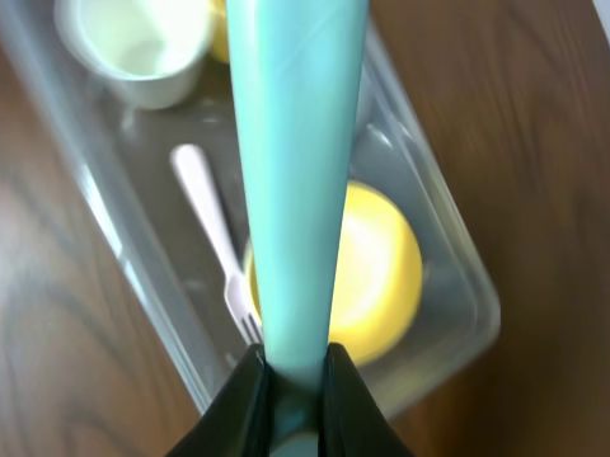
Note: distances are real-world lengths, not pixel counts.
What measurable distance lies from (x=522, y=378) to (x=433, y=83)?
278 mm

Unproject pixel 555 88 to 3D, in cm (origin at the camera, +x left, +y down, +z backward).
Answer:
(-24.3, -13.6, -40.4)

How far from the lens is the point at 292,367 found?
85 millimetres

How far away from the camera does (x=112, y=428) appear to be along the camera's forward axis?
291 millimetres

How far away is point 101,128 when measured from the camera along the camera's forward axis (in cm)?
30.2

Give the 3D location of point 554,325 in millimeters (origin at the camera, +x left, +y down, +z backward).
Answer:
(-231, 90, -387)

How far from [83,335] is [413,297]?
23.4 centimetres

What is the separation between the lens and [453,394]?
358 millimetres

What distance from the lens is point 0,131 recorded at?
0.285 metres

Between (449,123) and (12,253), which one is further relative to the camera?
(449,123)

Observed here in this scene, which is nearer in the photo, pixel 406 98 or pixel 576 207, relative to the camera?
pixel 406 98

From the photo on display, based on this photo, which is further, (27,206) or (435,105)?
(435,105)

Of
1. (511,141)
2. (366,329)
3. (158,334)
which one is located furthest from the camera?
(511,141)

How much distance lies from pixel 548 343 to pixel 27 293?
0.436 m

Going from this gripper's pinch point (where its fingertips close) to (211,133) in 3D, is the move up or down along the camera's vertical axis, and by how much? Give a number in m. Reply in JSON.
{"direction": "up", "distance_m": 0.109}

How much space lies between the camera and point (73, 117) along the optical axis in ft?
0.976

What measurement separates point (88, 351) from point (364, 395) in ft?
0.928

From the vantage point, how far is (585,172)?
0.406 meters

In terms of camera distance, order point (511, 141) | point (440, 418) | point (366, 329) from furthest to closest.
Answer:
point (511, 141)
point (440, 418)
point (366, 329)

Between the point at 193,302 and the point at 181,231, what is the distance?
55 millimetres

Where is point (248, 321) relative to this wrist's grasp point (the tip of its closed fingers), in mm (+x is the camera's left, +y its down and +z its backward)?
(41, 38, -224)

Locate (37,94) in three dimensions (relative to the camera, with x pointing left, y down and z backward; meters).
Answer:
(0.196, -0.098, -0.293)

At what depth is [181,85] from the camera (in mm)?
264

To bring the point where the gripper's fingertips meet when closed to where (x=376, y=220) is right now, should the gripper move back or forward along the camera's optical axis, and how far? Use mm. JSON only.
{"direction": "forward", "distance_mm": 183}

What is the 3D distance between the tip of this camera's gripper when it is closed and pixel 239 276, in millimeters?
227

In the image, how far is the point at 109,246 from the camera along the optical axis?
0.298 metres

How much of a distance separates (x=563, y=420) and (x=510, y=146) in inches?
10.11
